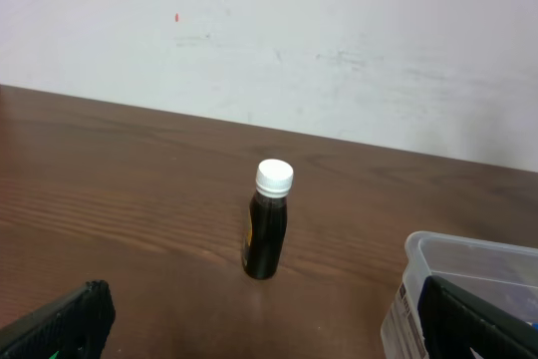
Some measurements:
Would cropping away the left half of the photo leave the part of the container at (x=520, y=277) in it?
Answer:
yes
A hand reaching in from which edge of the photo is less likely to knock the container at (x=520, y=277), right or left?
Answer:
left
